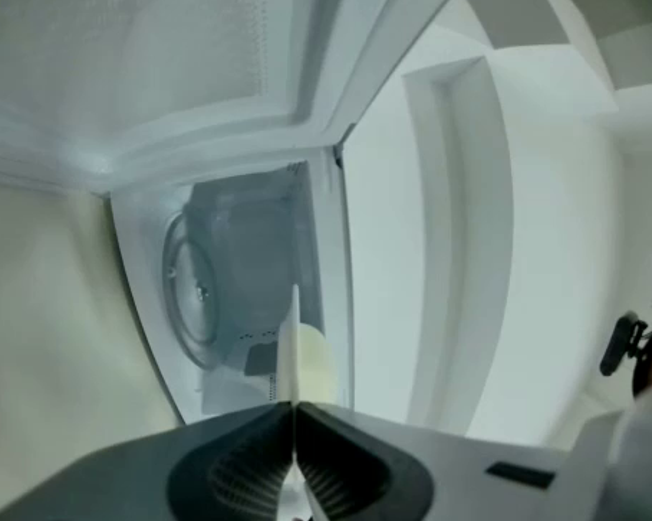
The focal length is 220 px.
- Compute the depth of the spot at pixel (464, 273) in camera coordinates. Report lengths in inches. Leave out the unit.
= 23.8
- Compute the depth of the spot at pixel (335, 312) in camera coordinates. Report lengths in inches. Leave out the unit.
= 8.6
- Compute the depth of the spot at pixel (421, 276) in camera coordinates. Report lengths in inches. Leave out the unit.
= 22.6
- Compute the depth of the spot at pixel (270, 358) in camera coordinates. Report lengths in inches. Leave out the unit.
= 13.1
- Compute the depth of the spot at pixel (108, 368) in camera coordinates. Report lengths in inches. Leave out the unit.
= 5.2
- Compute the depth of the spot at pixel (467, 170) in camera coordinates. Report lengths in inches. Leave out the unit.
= 21.7
